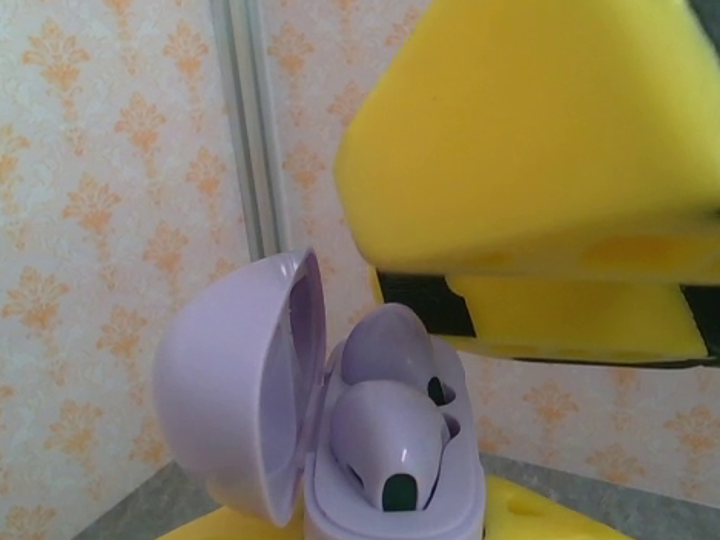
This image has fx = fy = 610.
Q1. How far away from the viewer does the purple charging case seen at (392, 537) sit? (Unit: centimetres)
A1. 5.7

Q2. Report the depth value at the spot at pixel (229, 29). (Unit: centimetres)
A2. 63.7

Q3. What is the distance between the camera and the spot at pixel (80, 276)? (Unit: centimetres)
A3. 53.9

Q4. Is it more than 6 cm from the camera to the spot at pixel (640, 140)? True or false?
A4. False.

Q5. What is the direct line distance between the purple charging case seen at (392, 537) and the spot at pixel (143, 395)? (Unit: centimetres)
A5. 60.4

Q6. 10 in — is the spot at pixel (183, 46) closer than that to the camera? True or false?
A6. False.

